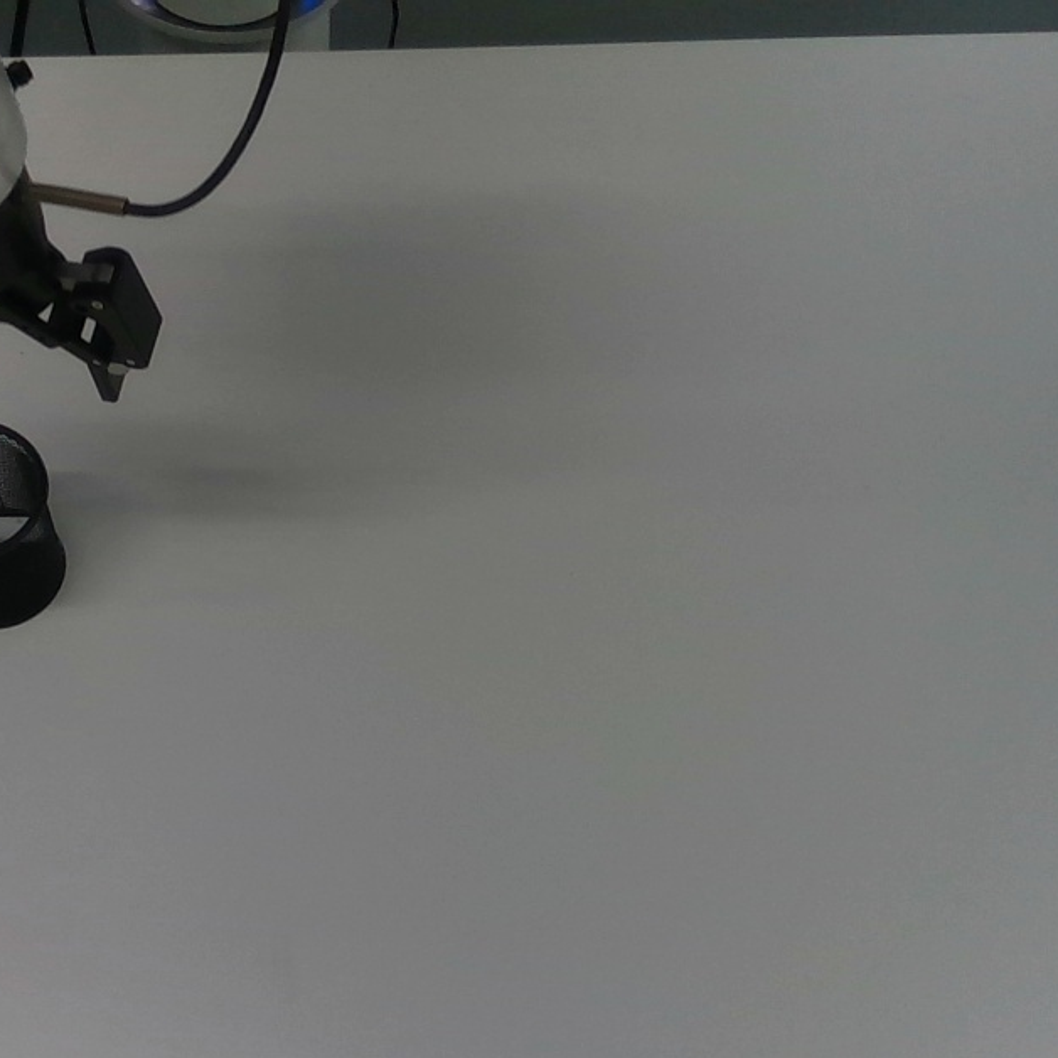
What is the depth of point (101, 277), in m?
0.647
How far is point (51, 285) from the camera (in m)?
0.653
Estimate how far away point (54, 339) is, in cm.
67.8
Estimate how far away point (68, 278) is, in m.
0.650
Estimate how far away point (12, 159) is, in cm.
57.6
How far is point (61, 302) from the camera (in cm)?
69.1
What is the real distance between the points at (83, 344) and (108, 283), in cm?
4.9
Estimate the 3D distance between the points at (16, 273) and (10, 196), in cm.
3.5
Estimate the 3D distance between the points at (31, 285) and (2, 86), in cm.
11.0
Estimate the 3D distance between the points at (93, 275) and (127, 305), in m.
0.024
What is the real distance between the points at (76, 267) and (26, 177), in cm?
4.9
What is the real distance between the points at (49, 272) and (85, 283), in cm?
1.7
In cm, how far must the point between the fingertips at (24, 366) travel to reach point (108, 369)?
5.8
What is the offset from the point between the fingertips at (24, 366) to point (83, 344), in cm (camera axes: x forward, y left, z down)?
-6.2, -4.1, 0.0
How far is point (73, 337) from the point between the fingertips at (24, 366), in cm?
7.6
